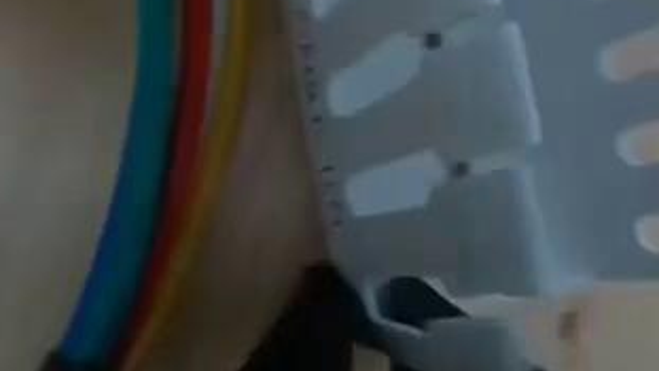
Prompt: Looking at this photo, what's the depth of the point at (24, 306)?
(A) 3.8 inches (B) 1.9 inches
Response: (A) 3.8 inches

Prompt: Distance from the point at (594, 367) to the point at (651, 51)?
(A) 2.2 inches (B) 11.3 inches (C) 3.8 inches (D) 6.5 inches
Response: (A) 2.2 inches

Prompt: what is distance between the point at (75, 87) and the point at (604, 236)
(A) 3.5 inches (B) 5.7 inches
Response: (A) 3.5 inches

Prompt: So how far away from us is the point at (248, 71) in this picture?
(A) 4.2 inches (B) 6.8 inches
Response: (A) 4.2 inches

